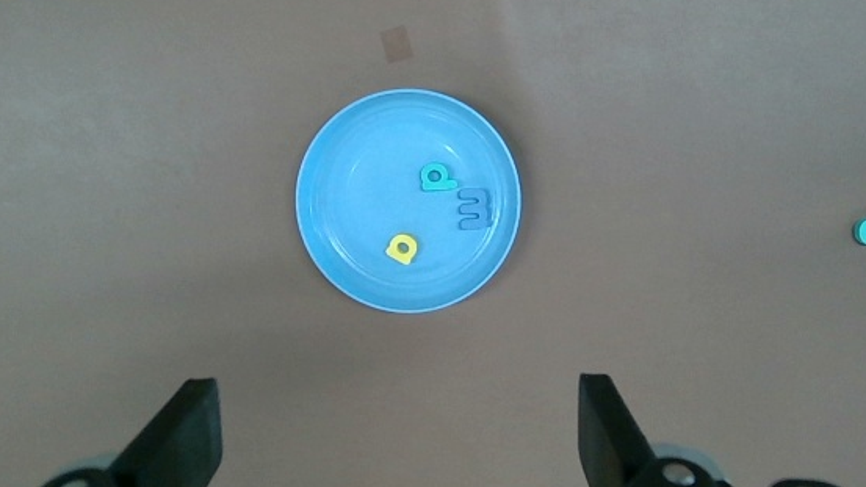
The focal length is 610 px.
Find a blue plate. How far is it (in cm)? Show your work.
Location: (409, 194)
Opposite edges: (329, 121), (487, 280)
Apparent span = sqrt((487 - 329)**2 + (280 - 121)**2) = 224 px
True span ~ 19.8 cm
Distance from the camera = focal length * true span / apparent span = 610 * 19.8 / 224 = 53.9 cm
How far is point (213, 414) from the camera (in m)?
0.146
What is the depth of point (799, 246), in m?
0.548
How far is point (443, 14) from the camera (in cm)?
54.7
